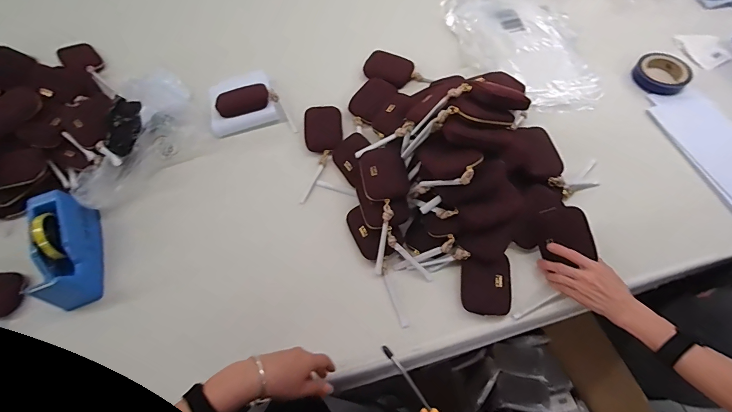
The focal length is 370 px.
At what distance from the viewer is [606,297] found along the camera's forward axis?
584 millimetres

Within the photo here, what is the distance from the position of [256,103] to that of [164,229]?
33.5cm

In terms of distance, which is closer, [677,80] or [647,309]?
[647,309]

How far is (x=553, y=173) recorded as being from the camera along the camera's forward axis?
0.70 m

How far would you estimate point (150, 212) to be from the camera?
2.494 ft

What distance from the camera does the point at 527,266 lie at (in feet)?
2.19

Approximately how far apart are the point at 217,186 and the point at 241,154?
9.2 centimetres

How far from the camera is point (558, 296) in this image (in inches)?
25.11

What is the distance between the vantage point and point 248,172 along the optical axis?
31.58 inches

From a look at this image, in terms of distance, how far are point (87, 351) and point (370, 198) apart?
58.1cm

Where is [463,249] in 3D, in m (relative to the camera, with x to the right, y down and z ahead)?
(0.174, 0.077, 0.652)

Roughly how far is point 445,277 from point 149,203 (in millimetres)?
620

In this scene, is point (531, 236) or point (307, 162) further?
point (307, 162)

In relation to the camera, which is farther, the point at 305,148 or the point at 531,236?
the point at 305,148

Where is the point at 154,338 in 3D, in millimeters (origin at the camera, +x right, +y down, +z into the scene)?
(-401, 250, 692)

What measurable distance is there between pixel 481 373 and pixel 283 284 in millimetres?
673

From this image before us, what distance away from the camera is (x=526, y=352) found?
41.60 inches

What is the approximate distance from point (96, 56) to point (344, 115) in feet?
2.36

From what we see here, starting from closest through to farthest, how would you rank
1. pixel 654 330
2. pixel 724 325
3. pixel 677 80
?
1. pixel 654 330
2. pixel 724 325
3. pixel 677 80

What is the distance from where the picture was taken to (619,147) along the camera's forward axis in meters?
0.78

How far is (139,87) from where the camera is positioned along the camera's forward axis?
82.9 centimetres

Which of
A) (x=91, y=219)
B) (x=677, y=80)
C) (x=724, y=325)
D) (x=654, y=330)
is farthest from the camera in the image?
(x=677, y=80)

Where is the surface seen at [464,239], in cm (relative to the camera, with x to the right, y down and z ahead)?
(17.5, 5.9, 65.0)
